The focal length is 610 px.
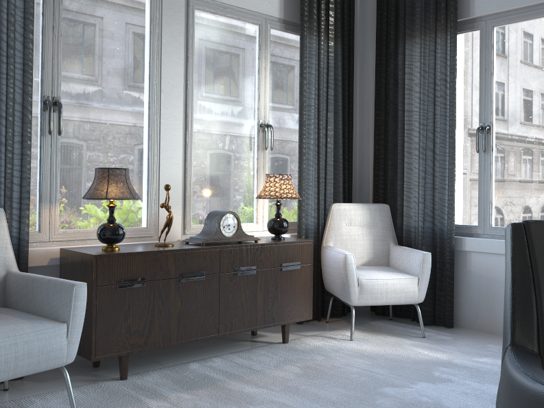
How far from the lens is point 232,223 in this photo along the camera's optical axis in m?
3.39

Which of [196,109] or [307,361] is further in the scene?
[196,109]

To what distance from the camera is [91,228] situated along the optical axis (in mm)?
3310

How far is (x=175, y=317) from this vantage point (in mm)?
3072

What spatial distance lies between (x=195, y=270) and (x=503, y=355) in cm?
164

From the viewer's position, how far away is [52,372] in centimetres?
307

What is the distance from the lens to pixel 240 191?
156 inches

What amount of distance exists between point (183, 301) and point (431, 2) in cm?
262

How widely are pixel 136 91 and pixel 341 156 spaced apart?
1562 millimetres

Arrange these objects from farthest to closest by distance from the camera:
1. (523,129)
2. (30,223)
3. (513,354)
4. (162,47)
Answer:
(523,129)
(162,47)
(30,223)
(513,354)

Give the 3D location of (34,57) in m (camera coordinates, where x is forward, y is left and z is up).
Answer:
(3.08, 1.19, 0.74)

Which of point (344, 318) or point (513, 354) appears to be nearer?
point (513, 354)

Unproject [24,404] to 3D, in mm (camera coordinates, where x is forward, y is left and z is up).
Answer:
(2598, 1028, -834)

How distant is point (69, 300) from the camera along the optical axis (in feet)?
8.03

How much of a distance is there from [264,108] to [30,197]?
1620 millimetres

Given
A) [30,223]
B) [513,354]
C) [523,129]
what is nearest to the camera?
[513,354]

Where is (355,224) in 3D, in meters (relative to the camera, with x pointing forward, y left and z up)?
(4.22, -0.58, -0.14)

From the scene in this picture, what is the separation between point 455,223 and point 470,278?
0.39m

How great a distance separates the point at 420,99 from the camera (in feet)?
13.6

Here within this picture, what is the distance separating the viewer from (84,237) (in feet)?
10.7

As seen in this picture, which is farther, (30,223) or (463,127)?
(463,127)

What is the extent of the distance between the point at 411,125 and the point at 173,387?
247 centimetres

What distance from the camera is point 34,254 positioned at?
9.92 feet
